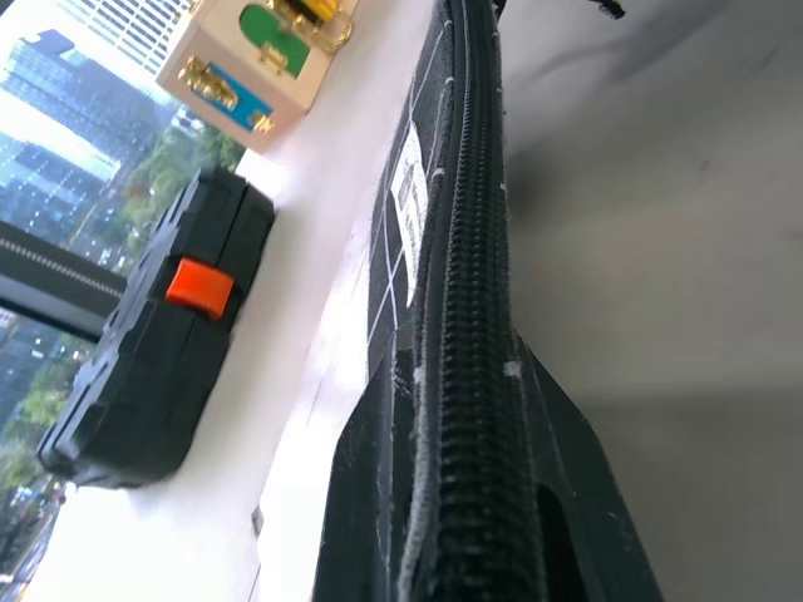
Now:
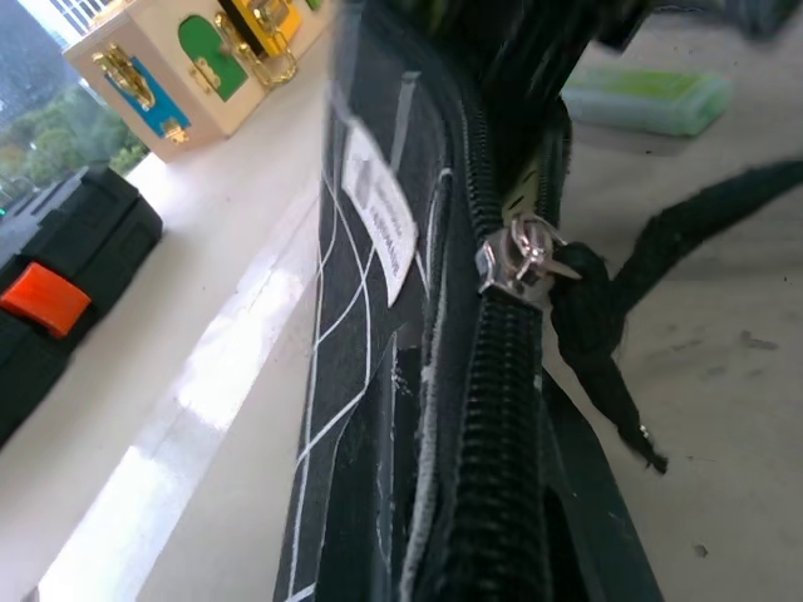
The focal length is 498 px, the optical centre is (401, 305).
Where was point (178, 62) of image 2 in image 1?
[247, 53]
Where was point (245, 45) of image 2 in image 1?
[300, 18]
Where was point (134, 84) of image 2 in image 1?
[217, 88]
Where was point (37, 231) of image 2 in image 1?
[177, 232]
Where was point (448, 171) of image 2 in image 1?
on the gripper
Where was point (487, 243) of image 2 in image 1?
moved
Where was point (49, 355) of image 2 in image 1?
[216, 333]
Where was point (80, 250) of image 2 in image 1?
[214, 240]
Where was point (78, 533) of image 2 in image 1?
[278, 460]
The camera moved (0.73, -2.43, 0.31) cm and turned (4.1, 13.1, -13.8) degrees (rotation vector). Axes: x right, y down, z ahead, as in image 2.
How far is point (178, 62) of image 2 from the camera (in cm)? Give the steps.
Same point in image 1: (247, 53)
Lens distortion: small
Without the rotation = (247, 53) rotated by (-4.1, -13.1, 13.8) degrees = (187, 32)
Parallax in y = 32 - 62 = -30 px
Pixels from centre = 32 - 305 = -273 px
Depth = (focal length * move down - pixels from centre * move ahead) / parallax = (498 * (-2.43) - (-273) * 0.31) / (-30) = (-1210.14 - (-84.63)) / (-30) = -1125.51 / (-30) = 37.5 cm
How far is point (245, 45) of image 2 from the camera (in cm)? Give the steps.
Same point in image 1: (300, 18)
Lens distortion: small
Without the rotation = (300, 18) rotated by (-4.1, -13.1, 13.8) degrees = (253, 19)
Parallax in y = 19 - 45 = -26 px
Pixels from centre = 19 - 305 = -286 px
Depth = (focal length * move down - pixels from centre * move ahead) / parallax = (498 * (-2.43) - (-286) * 0.31) / (-26) = (-1210.14 - (-88.66)) / (-26) = -1121.48 / (-26) = 43.1 cm
